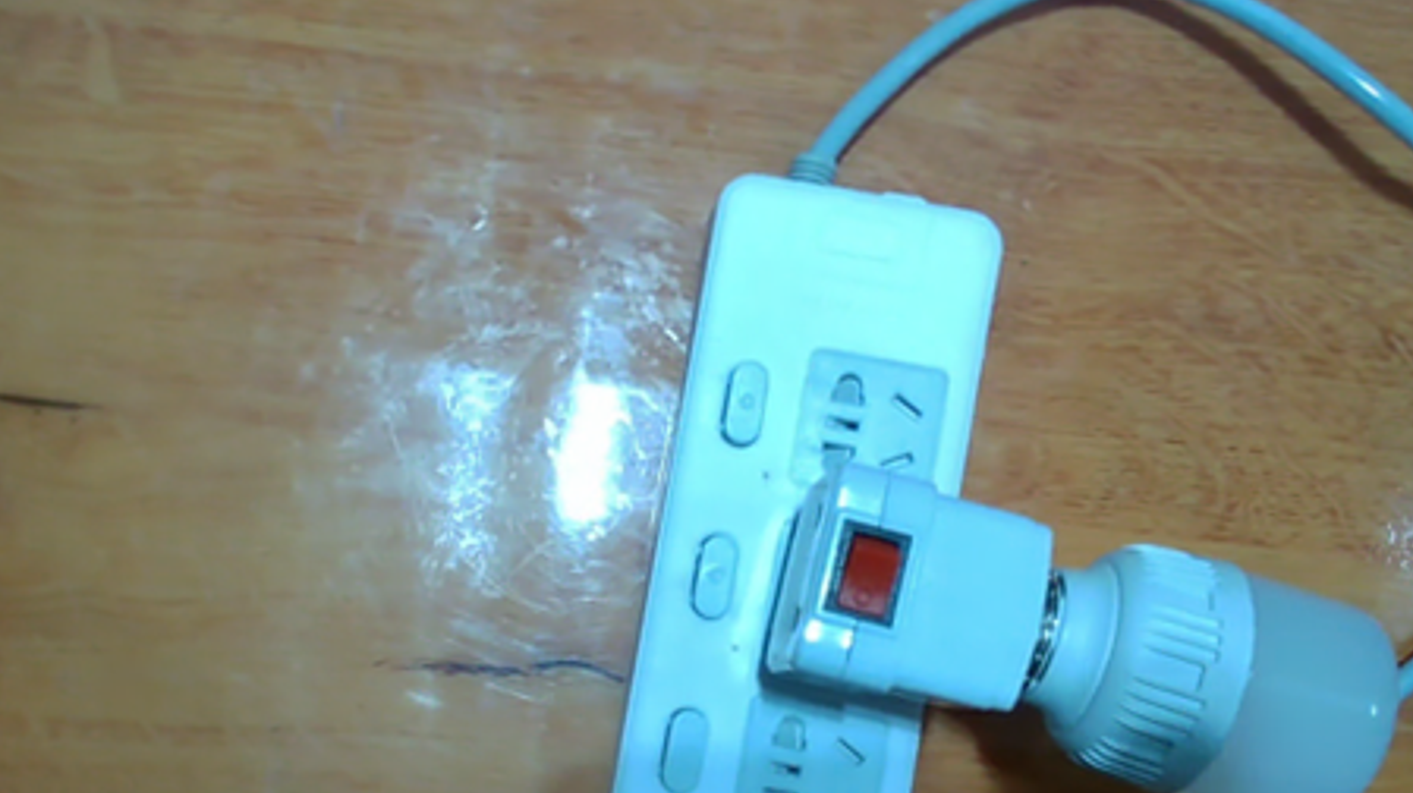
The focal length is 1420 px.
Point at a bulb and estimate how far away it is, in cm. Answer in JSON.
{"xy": [1210, 690], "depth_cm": 27.5}
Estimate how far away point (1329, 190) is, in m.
0.378
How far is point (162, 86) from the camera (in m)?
0.382
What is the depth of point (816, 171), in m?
0.364
